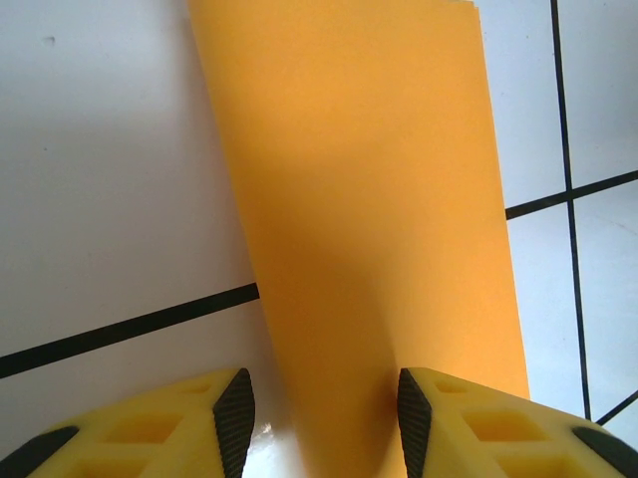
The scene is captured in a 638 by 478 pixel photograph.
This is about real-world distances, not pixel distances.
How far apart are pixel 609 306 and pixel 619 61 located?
0.331ft

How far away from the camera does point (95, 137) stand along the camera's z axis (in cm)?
7.7

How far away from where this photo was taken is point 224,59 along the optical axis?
83mm

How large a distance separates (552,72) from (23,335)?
0.568ft

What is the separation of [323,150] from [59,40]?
5.7 cm

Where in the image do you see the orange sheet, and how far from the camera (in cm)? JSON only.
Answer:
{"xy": [369, 199], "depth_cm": 10.2}

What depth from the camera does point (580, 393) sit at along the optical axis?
0.160 metres

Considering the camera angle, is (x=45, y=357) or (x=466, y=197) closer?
(x=45, y=357)

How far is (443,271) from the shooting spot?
11.7cm

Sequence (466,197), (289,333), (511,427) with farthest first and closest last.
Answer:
(466,197), (289,333), (511,427)

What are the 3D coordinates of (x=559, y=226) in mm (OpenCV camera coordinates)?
(91, -6, 147)

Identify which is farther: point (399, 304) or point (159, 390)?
point (399, 304)

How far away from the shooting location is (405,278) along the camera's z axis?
0.358ft

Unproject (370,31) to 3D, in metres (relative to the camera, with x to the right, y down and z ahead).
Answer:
(0.013, -0.053, 0.099)

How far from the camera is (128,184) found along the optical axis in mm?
80

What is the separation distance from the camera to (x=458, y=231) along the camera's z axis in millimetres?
120

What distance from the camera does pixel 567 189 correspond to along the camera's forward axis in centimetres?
14.8

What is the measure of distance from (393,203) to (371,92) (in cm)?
2.9
